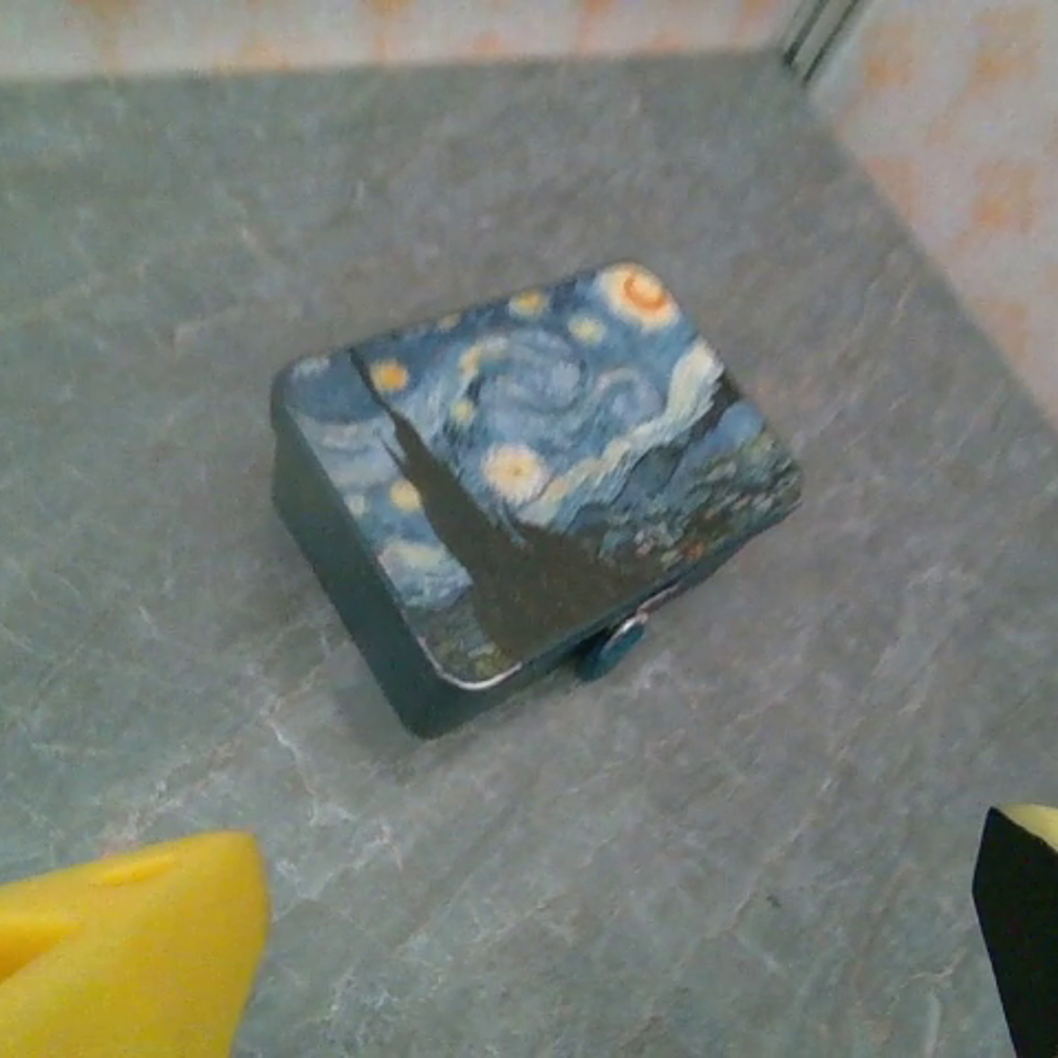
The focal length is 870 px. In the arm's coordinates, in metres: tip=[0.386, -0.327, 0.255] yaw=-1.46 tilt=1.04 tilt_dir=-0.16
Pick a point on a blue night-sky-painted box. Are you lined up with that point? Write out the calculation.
Blue night-sky-painted box: pixel (512, 472)
Where the gripper would land if lowered vertically: (339, 973)
Error right in the picture ≈ 0.027 m
Error up in the picture ≈ 0.153 m
Picture right, in the arm's axes = (cos(yaw), sin(yaw)) = (cos(-1.46), sin(-1.46)) = (0.111, -0.994)
Picture up, in the arm's axes = (-sin(yaw), cos(yaw)) = (0.994, 0.111)
Move = error right × picture right + error up × picture up = 0.027 × (0.111, -0.994) + 0.153 × (0.994, 0.111) = (0.155, -0.010) m
Goal = tip + move = (0.386, -0.327) + (0.155, -0.010) = (0.541, -0.337) m
Length of the move = √(0.155² + (-0.010)²) = 0.155 m
Lined up (within 0.02 m)? 0.155 ≥ 0.02, so no
